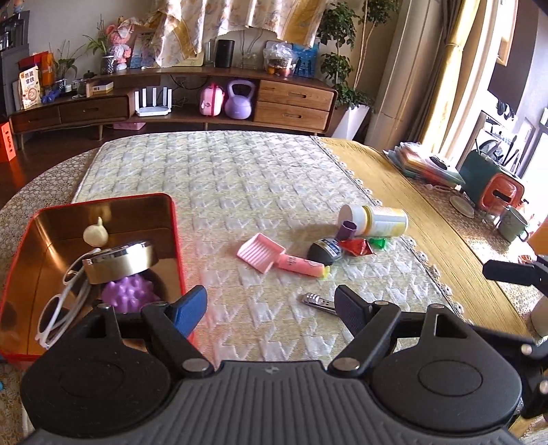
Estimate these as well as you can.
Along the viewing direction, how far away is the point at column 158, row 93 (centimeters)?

147.3 cm.

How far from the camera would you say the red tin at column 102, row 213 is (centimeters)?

25.1 cm.

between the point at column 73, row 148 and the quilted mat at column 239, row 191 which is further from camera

The point at column 73, row 148.

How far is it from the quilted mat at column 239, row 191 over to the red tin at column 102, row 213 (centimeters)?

21.3 cm.

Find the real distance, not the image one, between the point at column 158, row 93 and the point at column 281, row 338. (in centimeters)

180.1 cm.

